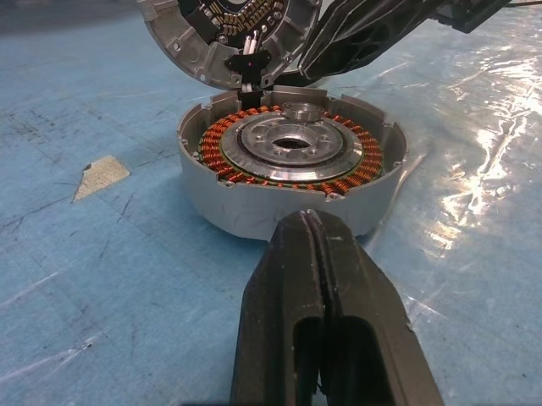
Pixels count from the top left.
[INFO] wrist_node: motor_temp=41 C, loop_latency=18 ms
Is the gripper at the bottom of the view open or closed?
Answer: The gripper is closed, with its finger tips together.
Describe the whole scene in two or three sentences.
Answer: An opened round motor-like device with a ring of copper windings and a metal hub sits on a blue surface, with its lid raised behind it. Dark gripper fingers reach in from the bottom, and another dark, angular object extends in from the upper right. A small beige scrap lies to the left, and clear, shiny plastic seems to cover the surface on the right.
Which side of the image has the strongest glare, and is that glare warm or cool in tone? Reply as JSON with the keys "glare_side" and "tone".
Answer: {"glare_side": "right", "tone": "warm"}
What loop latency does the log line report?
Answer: The log line reports a loop latency of 18 ms.
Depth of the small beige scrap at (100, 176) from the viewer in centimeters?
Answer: 16.5
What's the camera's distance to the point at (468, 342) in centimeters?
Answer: 10.4
